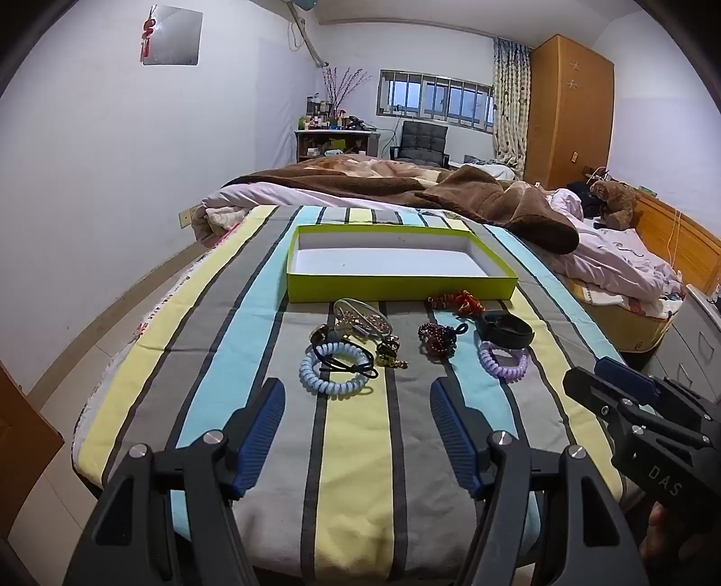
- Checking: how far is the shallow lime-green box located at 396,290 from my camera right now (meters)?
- 0.291 m
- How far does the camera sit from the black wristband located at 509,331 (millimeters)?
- 232 mm
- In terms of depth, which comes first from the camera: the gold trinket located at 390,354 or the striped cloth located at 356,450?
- the striped cloth
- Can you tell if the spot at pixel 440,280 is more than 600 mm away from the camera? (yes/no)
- no
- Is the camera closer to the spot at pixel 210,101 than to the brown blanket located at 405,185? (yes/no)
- no
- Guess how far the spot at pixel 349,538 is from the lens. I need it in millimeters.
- 113 mm
